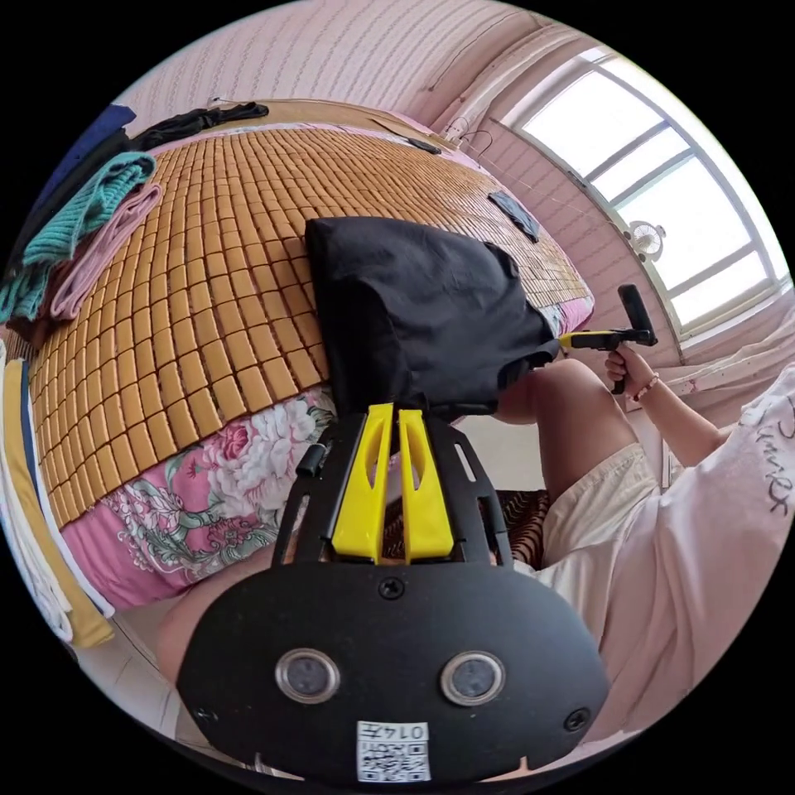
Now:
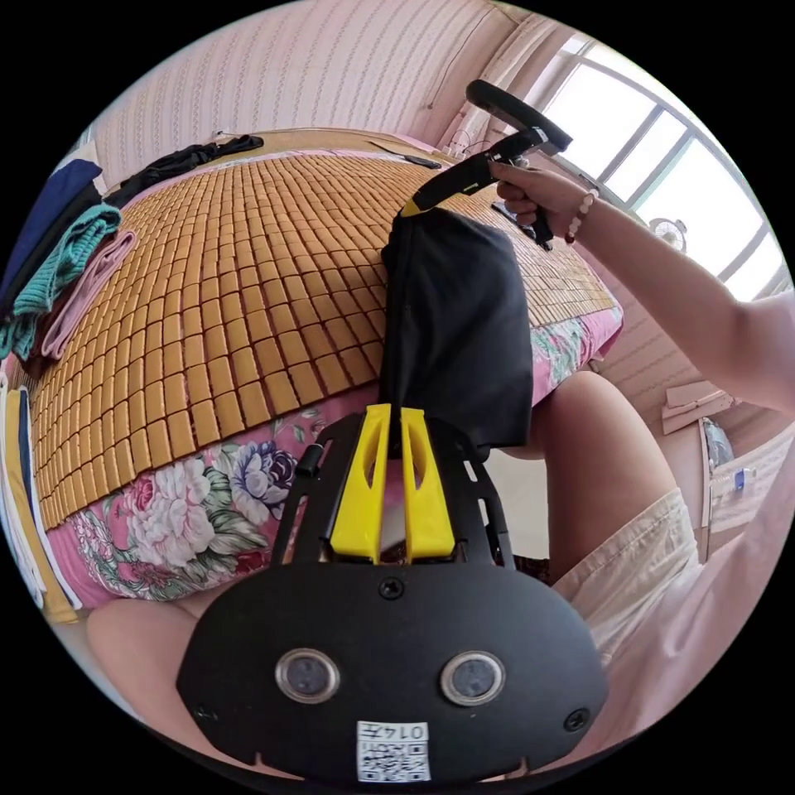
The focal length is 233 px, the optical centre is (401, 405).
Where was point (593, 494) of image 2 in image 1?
[573, 434]
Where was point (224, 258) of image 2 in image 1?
[279, 223]
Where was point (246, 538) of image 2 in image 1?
hidden
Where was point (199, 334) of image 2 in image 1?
[275, 291]
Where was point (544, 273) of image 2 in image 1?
[531, 263]
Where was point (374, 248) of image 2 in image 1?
hidden
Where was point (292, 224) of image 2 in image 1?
[333, 199]
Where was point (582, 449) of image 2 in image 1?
[562, 403]
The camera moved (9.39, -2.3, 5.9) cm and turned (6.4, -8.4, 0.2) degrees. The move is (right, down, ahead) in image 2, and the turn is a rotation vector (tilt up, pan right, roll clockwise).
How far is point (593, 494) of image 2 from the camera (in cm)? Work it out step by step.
In image 1: (573, 434)
Lens distortion: too large to triangulate
Depth ≈ 18.9 cm
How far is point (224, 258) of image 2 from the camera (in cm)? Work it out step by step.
In image 1: (279, 223)
Lens distortion: too large to triangulate
Depth ≈ 19.6 cm
